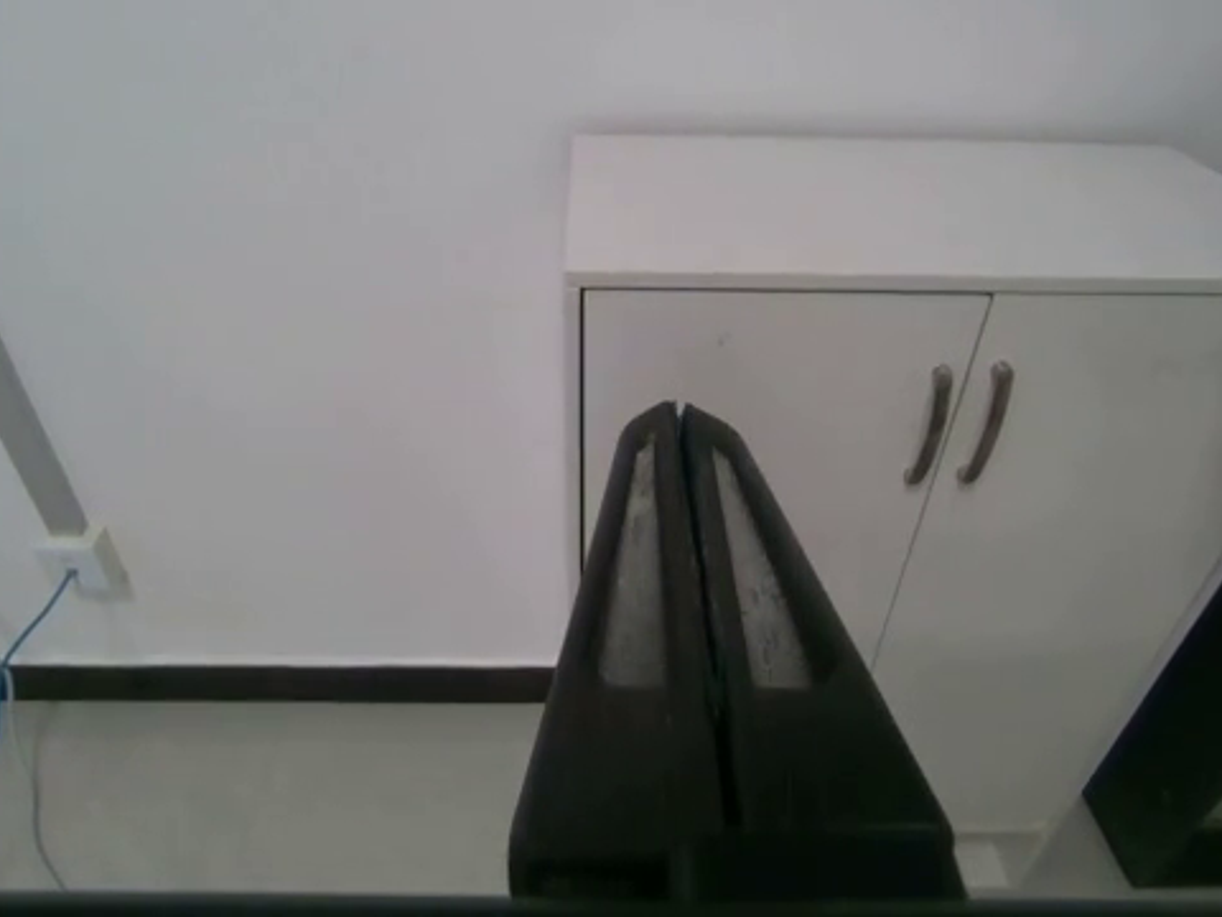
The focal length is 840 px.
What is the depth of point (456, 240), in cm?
68.7
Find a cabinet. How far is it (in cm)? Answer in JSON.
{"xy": [948, 217], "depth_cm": 50.1}
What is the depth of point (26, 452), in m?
0.792
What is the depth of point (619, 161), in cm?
57.5
